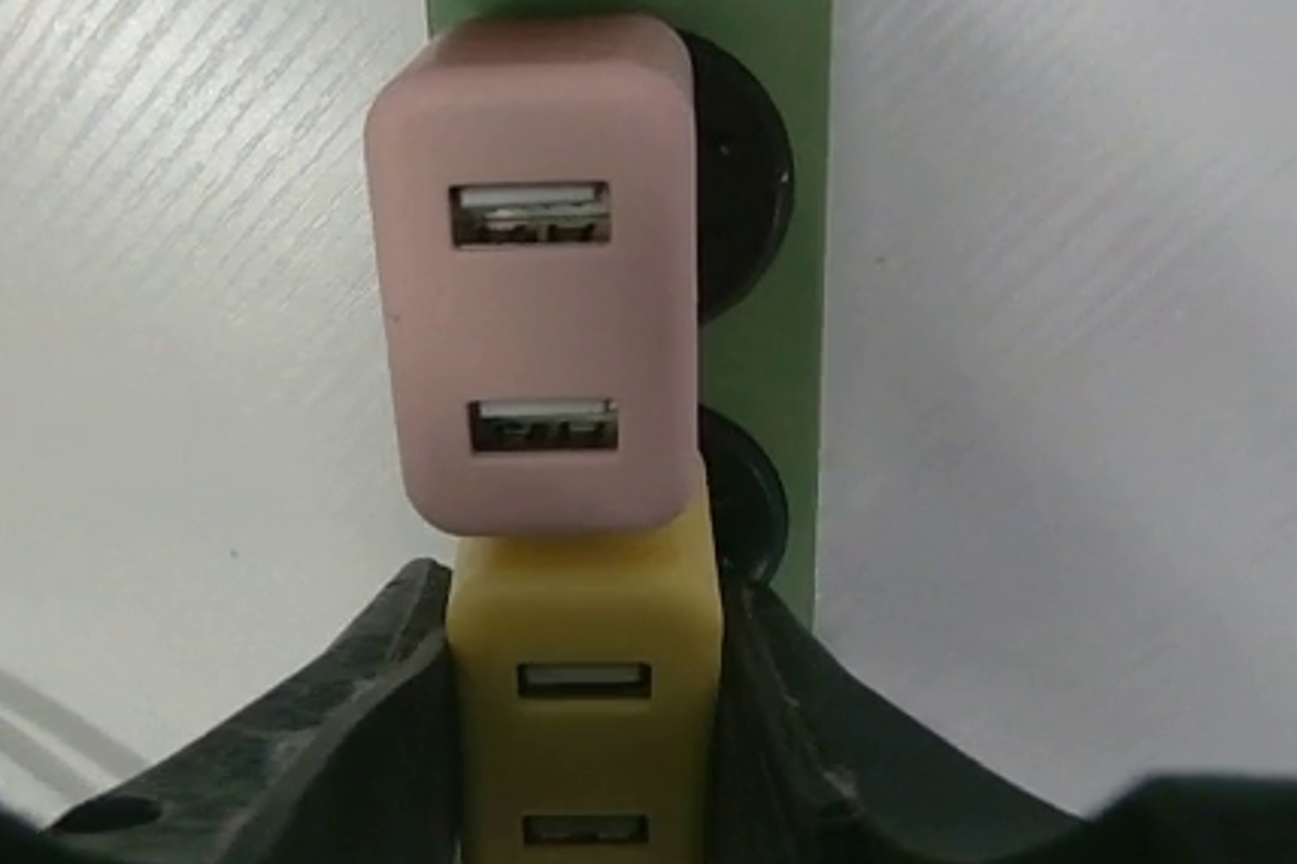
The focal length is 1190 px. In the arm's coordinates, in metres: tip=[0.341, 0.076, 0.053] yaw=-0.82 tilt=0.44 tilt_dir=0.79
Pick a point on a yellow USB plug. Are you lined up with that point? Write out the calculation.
Yellow USB plug: pixel (589, 638)
Going straight down, the gripper lands at: (590, 588)
Error right in the image: about 0.002 m
Error up in the image: about 0.018 m, after correcting for the viewing angle (in raw pixels, the point is below the landing spot)
Image right, in the arm's axes = (cos(yaw), sin(yaw)) = (cos(-0.82), sin(-0.82)) = (0.682, -0.731)
Image up, in the arm's axes = (-sin(yaw), cos(yaw)) = (0.731, 0.682)
Move = error right * image right + error up * image up = 0.002 * (0.682, -0.731) + 0.018 * (0.731, 0.682) = (0.015, 0.011) m
Goal = tip + move = (0.341, 0.076) + (0.015, 0.011) = (0.356, 0.087) m
Distance to move = sqrt(0.015^2 + 0.011^2) = 0.019 m
Lined up (within 0.02 m)? 0.019 < 0.02, so yes
